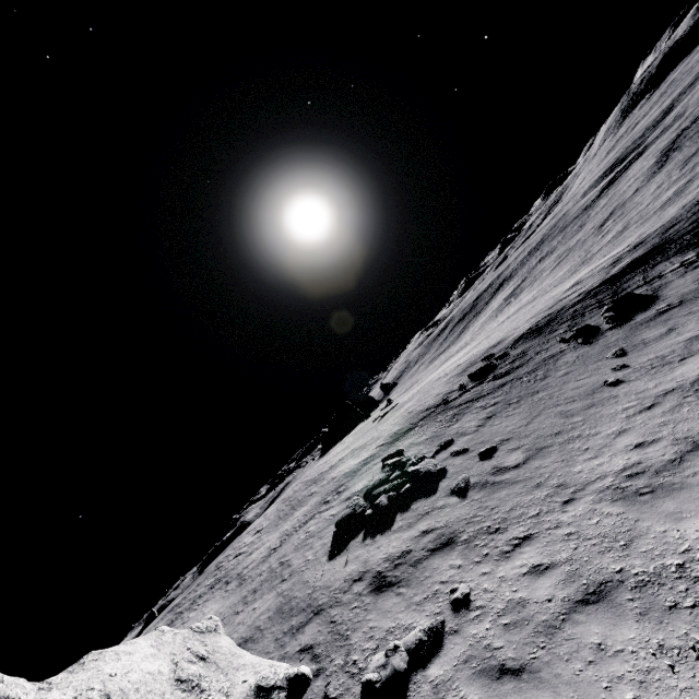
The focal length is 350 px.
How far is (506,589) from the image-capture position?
6.55 metres

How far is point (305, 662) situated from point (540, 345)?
20.5m

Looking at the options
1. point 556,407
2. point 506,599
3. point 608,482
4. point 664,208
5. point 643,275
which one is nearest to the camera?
point 506,599

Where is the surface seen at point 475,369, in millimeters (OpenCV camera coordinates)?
(9119, 1461, 25266)

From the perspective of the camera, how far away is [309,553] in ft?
46.1

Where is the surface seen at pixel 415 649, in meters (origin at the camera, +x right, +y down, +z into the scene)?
(1.20, 5.46, 6.36)

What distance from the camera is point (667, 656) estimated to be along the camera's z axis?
13.6 feet

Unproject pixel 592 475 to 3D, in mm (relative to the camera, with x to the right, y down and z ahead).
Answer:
(5747, 2983, 8266)

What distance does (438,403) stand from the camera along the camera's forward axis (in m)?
24.9

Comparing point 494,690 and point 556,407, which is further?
point 556,407

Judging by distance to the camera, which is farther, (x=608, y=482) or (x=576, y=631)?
(x=608, y=482)

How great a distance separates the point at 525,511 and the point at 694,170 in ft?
140

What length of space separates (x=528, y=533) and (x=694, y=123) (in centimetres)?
6940

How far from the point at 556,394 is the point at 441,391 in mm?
13136

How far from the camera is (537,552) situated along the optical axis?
6.97 metres

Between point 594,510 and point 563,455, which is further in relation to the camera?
point 563,455

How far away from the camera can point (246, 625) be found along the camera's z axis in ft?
38.8

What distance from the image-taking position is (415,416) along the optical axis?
25.6m

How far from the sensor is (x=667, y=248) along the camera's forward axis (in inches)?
881

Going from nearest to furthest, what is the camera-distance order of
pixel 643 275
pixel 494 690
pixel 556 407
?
1. pixel 494 690
2. pixel 556 407
3. pixel 643 275

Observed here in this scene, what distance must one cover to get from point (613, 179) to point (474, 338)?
45537 mm

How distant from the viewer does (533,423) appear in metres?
13.0

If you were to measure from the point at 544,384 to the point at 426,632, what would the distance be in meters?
12.6
